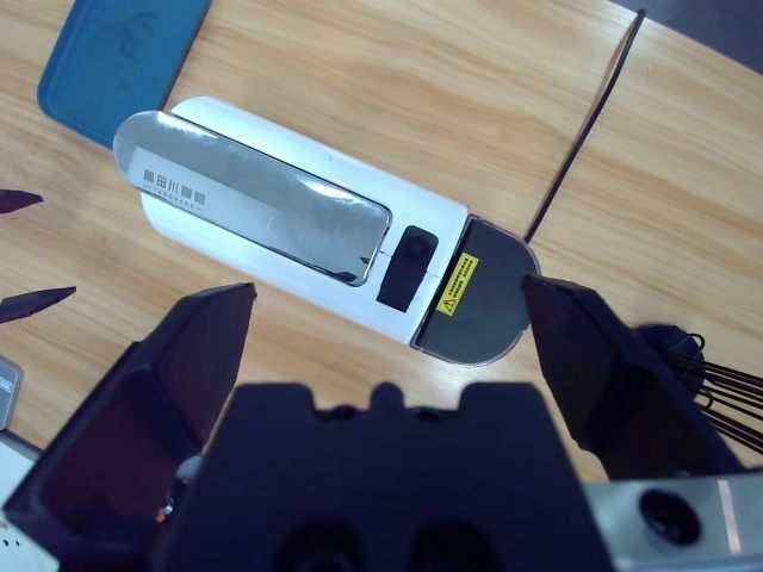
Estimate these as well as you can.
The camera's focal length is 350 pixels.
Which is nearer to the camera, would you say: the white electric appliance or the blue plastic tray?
the white electric appliance

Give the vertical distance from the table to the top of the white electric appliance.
0.222 m

